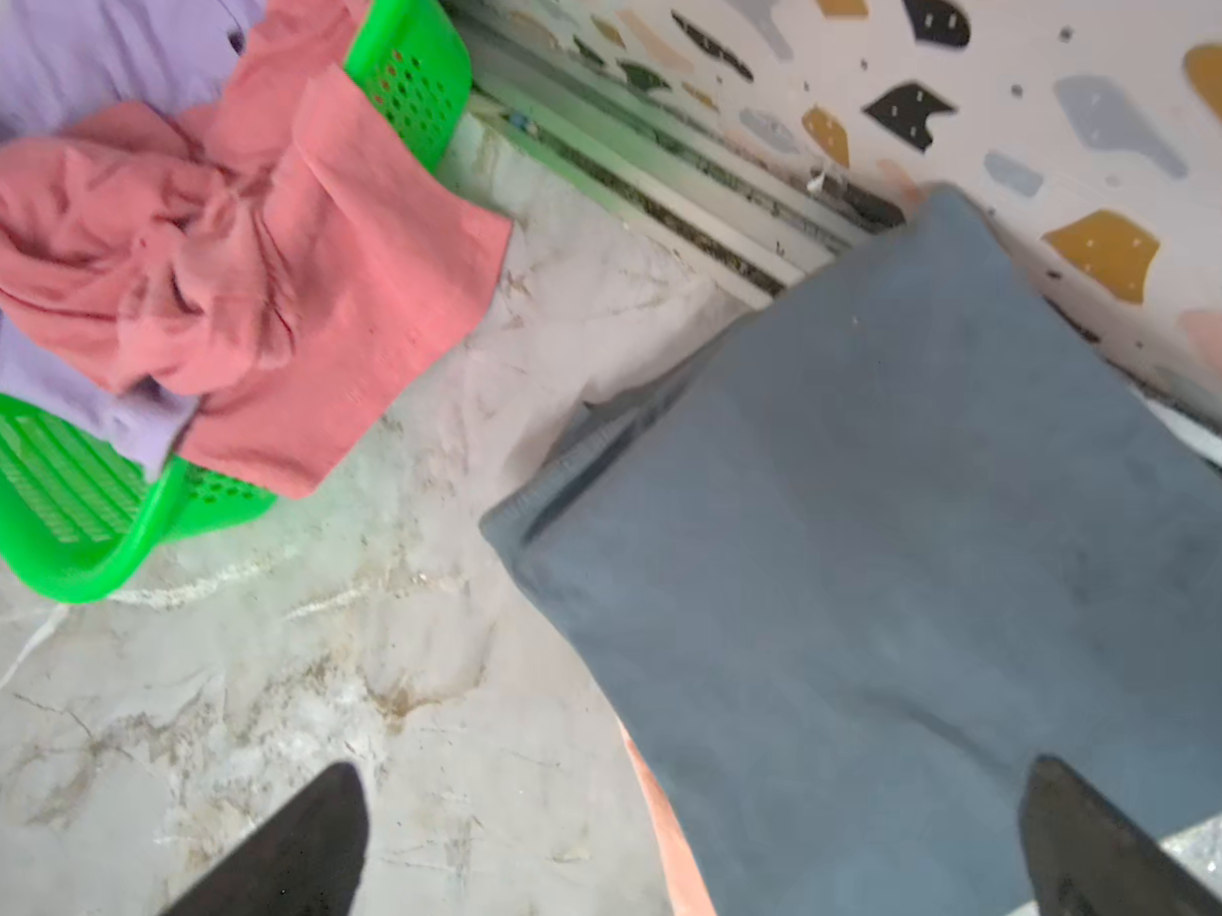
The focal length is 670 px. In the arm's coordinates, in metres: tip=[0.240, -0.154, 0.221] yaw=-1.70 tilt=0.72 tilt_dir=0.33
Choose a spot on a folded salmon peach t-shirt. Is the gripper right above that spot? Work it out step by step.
Folded salmon peach t-shirt: pixel (684, 865)
Going straight down, the gripper lands at: (864, 615)
Gap right in the picture ≈ -0.073 m
Gap up in the picture ≈ -0.092 m
Picture right, in the arm's axes = (cos(yaw), sin(yaw)) = (cos(-1.70), sin(-1.70)) = (-0.129, -0.992)
Picture up, in the arm's axes = (-sin(yaw), cos(yaw)) = (0.992, -0.129)
Move = gap right × picture right + gap up × picture up = -0.073 × (-0.129, -0.992) + (-0.092) × (0.992, -0.129) = (-0.082, 0.084) m
Target = tip + move = (0.240, -0.154) + (-0.082, 0.084) = (0.158, -0.070) m
Distance to move = √((-0.082)² + 0.084²) = 0.117 m
Lined up (within 0.02 m)? 0.117 ≥ 0.02, so no
